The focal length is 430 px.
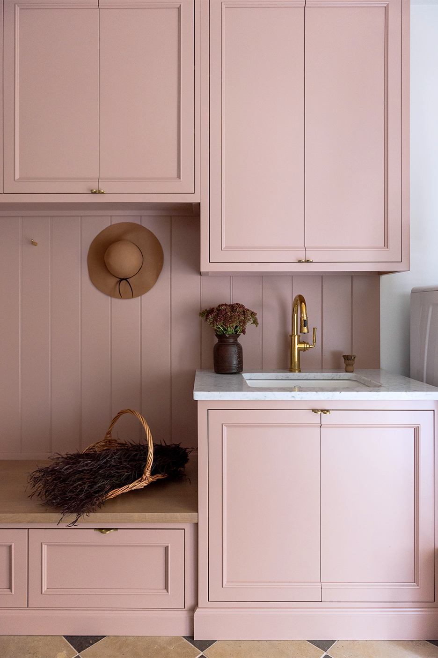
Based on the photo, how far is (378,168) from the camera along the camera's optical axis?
1.80 metres

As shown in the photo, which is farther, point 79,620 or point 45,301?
point 45,301

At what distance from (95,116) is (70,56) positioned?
265 mm

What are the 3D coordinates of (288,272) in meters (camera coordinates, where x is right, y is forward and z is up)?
(0.30, 1.84, 0.24)

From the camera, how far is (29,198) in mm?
1825

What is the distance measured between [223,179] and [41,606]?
5.89 feet

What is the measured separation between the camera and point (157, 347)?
7.11 feet

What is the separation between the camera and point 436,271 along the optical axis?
7.04 ft

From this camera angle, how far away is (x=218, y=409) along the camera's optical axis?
1.59 meters

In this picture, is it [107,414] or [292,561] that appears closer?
[292,561]

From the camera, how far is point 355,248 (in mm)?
1814

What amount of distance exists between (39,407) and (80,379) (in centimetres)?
25

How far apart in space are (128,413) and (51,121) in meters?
1.31

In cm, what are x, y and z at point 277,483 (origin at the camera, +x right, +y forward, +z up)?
(21, 159, -57)

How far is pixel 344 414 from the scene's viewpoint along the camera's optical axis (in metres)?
1.60

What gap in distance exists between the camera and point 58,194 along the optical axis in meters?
1.82

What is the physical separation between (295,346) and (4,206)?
1523mm

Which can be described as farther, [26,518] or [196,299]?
[196,299]

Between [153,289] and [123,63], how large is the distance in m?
0.97

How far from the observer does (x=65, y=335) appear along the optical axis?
217 centimetres

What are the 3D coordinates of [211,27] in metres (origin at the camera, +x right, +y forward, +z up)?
(-0.03, 1.77, 1.23)
